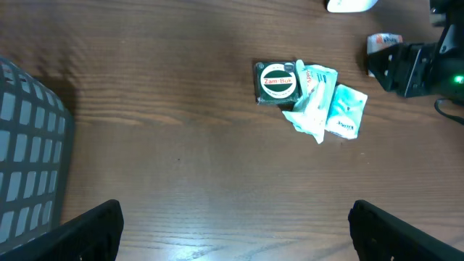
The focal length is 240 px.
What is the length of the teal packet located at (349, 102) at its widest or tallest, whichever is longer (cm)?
7.6
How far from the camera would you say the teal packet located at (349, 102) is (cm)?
36.3
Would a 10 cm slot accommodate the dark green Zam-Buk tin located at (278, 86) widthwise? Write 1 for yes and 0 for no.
1
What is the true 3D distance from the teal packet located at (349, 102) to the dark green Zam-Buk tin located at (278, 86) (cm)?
11.3
